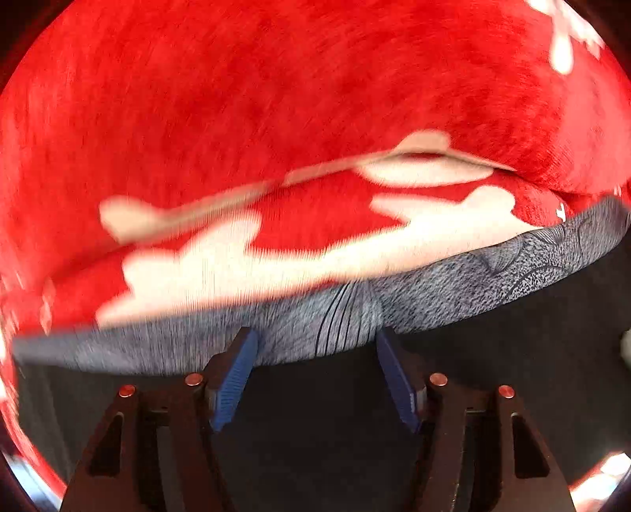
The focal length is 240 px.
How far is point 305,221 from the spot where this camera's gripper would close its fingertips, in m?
0.06

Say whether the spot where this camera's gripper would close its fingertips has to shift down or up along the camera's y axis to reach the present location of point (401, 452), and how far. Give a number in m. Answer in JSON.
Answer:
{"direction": "down", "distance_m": 0.053}

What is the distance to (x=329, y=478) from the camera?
0.274 ft

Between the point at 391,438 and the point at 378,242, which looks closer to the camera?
the point at 391,438

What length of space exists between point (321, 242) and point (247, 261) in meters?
0.04

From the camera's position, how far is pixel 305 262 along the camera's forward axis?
0.12m

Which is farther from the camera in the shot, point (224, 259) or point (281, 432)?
point (224, 259)

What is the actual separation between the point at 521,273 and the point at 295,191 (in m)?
0.15

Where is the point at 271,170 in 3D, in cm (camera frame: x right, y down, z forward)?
(-2.1, -4.6, 10.6)

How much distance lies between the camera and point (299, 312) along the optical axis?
11.5 centimetres

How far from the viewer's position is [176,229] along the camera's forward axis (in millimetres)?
136

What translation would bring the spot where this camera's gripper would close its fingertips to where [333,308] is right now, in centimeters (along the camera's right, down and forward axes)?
(0.8, -1.6, -1.6)

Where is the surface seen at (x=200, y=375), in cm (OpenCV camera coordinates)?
(-4.3, 4.0, 7.7)

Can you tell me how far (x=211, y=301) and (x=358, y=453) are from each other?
0.352 ft

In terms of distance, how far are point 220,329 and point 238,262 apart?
0.04 metres

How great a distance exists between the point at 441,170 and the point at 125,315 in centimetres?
23.3

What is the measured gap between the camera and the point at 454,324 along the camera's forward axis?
10.9 centimetres

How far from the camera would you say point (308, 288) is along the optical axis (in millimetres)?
119

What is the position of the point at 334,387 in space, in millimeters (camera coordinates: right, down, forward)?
(9, 56, 107)

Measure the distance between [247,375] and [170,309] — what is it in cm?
6.2

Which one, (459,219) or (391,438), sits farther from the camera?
(459,219)

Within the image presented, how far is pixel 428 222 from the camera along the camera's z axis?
12.7 cm

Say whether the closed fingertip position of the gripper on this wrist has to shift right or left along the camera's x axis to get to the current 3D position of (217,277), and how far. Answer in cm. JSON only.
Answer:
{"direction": "left", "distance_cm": 5.3}

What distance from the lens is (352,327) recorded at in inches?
4.36

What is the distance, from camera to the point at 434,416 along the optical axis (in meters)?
0.06
